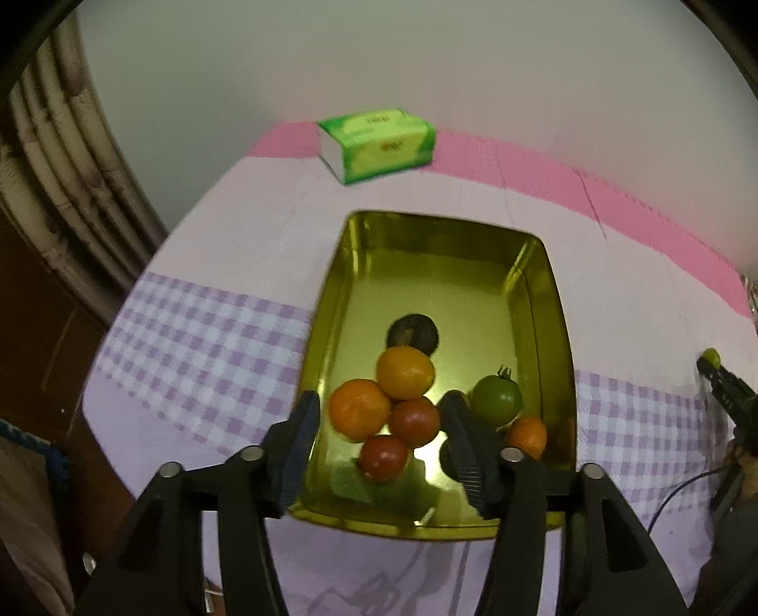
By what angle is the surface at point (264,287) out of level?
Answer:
~0 degrees
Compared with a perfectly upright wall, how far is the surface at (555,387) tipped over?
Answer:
~0 degrees
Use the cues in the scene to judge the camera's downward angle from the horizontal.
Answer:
~58 degrees
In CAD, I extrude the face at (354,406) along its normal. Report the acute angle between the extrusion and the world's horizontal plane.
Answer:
~79 degrees
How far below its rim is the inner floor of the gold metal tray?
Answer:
~0.042 m
